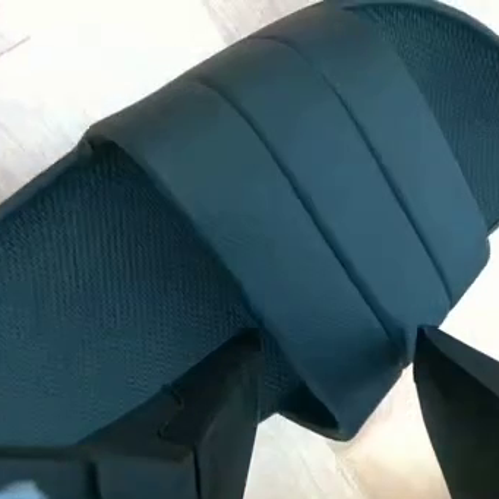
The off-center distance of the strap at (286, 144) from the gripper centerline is 1cm left.
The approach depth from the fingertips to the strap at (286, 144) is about 1cm.
